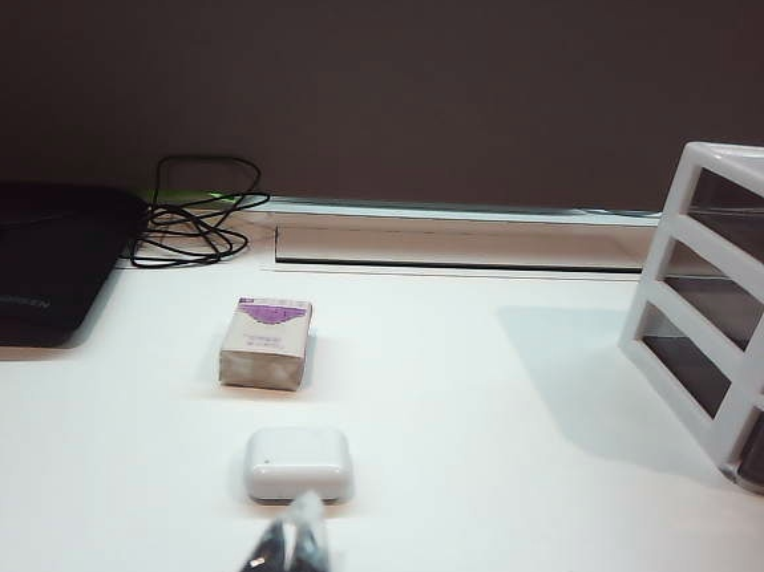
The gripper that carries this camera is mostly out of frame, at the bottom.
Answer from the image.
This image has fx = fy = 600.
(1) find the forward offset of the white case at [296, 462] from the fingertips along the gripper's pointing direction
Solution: approximately 6.7 in
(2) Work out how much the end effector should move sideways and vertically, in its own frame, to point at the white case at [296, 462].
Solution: left: 0.8 in, then down: 5.7 in
